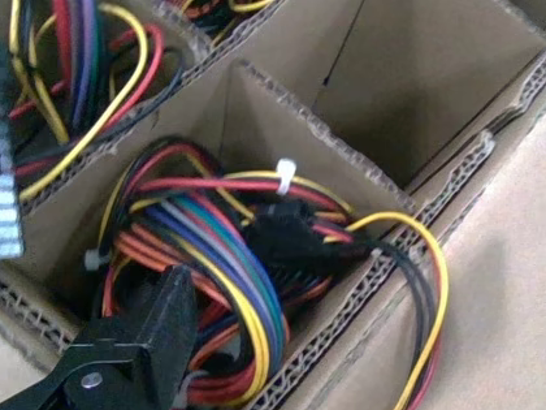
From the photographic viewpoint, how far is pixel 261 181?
6.74 inches

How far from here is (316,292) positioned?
0.213 meters

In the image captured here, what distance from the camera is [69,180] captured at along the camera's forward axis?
163 mm

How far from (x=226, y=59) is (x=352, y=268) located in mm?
80

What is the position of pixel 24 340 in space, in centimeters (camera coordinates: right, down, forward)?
(-6.2, 3.4, 14.7)

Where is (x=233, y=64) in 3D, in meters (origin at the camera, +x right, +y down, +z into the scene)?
(-0.012, -0.045, 0.191)

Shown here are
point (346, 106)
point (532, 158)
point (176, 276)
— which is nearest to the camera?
point (176, 276)

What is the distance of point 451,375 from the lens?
0.166 m

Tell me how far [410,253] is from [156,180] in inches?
3.11

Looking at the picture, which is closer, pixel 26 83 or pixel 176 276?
pixel 176 276

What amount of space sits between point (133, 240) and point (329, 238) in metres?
0.060

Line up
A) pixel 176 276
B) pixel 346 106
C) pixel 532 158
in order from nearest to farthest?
1. pixel 176 276
2. pixel 532 158
3. pixel 346 106

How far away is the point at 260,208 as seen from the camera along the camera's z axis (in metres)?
0.179

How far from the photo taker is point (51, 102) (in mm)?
201

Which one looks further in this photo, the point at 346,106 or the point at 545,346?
the point at 346,106

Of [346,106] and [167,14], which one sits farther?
[346,106]

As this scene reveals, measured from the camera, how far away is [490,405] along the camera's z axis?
173mm

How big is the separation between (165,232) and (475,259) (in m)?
0.095

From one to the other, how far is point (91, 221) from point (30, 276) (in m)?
0.024

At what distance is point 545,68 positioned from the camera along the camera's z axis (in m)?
0.202

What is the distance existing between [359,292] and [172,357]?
0.199 feet

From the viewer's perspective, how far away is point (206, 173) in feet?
0.663

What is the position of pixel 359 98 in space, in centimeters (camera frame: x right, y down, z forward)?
(4.8, -5.8, 31.3)
